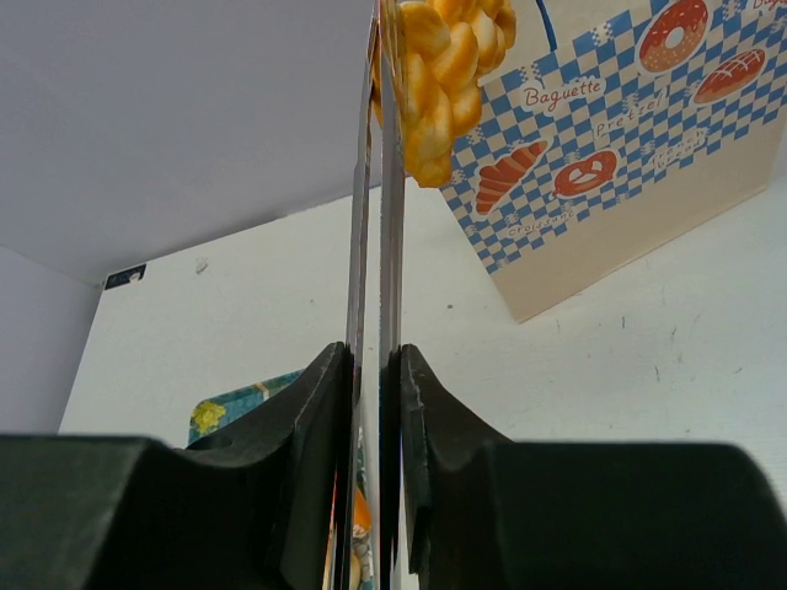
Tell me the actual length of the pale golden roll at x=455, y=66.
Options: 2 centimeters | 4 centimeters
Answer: 2 centimeters
